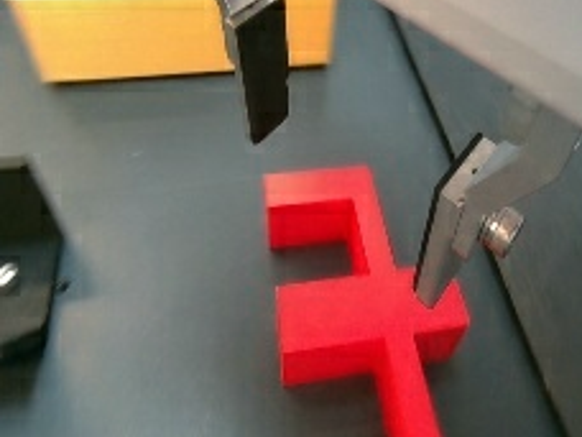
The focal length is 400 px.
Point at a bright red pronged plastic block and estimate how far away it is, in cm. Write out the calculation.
Position in the image: (371, 320)
Edge pixels: (283, 362), (456, 346)
Apparent size = sqrt((456 - 283)^2 + (362 - 346)^2) = 174 px
Real size ≈ 9.8 cm
Depth = focal length * real size / apparent size = 400 * 9.8 / 174 = 22.5 cm
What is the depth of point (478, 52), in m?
0.07
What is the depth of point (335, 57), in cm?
36.2
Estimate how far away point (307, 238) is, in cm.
26.0
